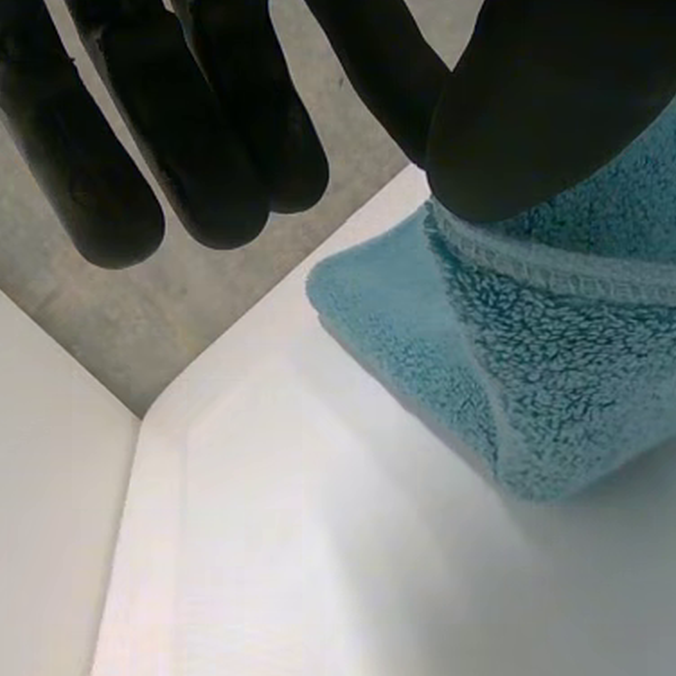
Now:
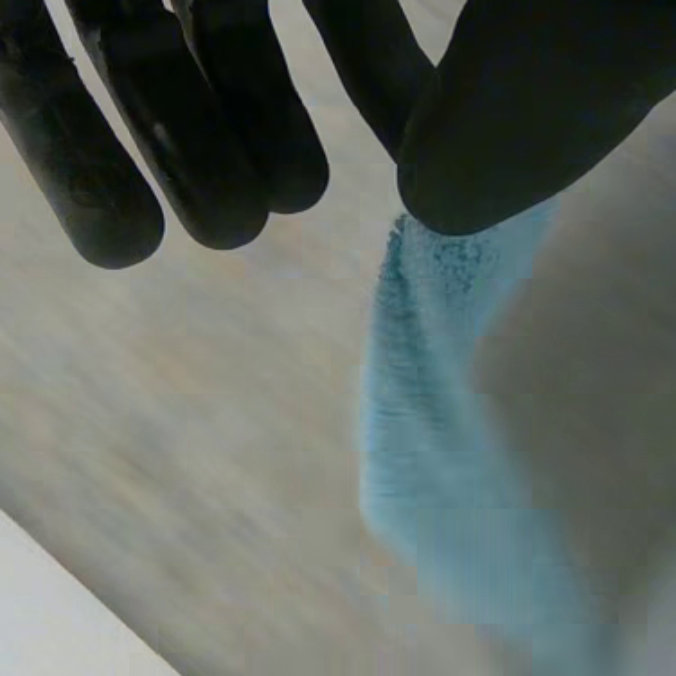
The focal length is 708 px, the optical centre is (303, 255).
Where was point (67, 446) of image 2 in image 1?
out of view
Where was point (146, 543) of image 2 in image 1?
out of view
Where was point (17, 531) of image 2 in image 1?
out of view
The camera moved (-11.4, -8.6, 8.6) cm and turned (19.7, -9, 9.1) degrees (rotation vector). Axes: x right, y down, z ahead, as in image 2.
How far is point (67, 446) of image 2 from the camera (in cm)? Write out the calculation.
Match in image 1: out of view, so can't triangulate
Depth by eye ≈ 57.7 cm
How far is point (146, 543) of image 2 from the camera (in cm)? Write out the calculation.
Match in image 1: out of view, so can't triangulate
Depth by eye ≈ 56.5 cm
